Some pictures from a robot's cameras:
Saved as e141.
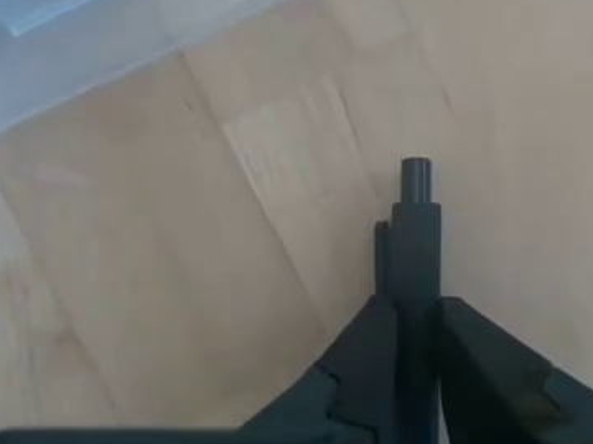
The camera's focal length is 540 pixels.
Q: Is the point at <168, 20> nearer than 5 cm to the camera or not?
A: nope
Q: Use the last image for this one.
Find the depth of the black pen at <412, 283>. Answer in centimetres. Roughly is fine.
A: 10 cm
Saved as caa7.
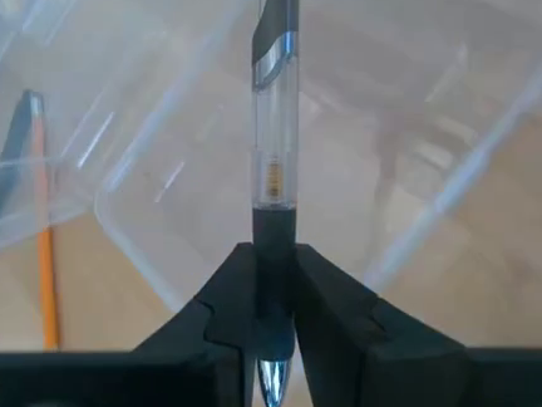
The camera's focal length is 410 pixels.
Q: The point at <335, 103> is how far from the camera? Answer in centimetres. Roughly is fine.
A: 19 cm
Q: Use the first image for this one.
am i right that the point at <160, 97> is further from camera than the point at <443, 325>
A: yep
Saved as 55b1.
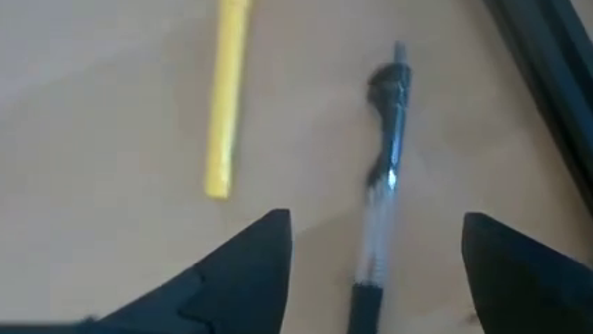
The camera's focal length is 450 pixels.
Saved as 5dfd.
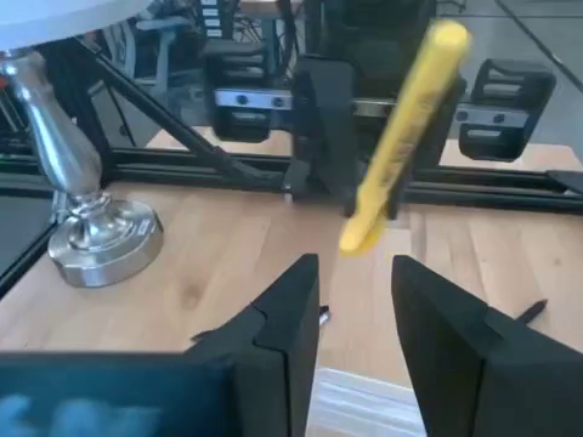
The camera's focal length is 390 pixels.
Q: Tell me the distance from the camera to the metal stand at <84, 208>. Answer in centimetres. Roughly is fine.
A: 47 cm
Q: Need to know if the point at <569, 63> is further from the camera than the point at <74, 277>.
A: yep
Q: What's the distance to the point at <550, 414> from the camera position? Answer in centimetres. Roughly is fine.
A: 4 cm
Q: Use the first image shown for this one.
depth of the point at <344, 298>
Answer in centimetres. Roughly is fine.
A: 11 cm
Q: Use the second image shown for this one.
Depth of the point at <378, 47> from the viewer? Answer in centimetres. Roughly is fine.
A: 19 cm
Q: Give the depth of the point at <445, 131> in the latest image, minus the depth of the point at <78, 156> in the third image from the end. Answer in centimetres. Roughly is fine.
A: -6 cm
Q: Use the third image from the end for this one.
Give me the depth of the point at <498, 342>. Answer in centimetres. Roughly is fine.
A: 15 cm
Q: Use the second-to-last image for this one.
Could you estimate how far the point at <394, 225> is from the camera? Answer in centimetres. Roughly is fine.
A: 18 cm
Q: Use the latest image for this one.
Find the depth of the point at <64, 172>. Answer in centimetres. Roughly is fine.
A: 43 cm
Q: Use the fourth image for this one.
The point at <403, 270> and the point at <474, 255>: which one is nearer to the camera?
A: the point at <403, 270>
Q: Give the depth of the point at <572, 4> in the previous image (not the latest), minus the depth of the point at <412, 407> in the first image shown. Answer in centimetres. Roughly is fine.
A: 7 cm
